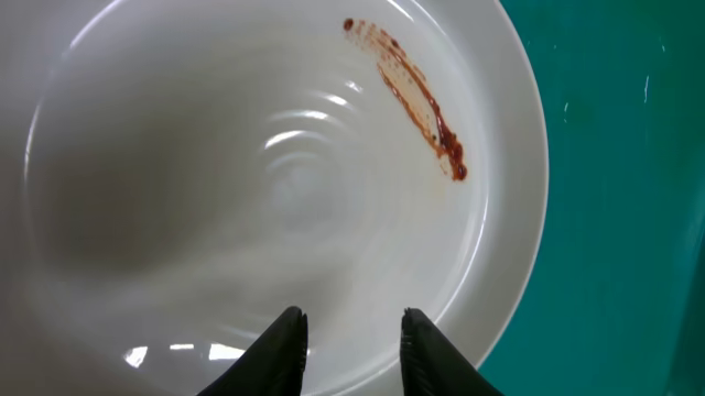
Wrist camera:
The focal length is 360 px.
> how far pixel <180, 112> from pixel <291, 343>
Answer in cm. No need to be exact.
9 cm
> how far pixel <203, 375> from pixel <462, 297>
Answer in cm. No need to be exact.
10 cm
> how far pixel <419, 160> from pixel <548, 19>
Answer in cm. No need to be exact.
9 cm
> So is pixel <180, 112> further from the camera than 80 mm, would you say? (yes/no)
yes
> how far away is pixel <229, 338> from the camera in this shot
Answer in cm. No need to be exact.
13 cm
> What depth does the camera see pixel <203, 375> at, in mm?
127 mm
